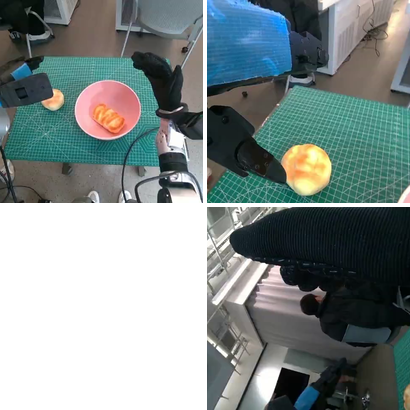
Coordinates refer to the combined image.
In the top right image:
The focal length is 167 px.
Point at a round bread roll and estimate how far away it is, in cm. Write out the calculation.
Position in the image: (306, 168)
Opposite edges: (300, 144), (315, 193)
Apparent size = sqrt((315 - 300)**2 + (193 - 144)**2) = 51 px
True size ~ 7.4 cm
Distance = focal length * true size / apparent size = 167 * 7.4 / 51 = 24.2 cm
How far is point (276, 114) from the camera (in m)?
0.396
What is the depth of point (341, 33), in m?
1.609
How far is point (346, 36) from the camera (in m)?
1.715
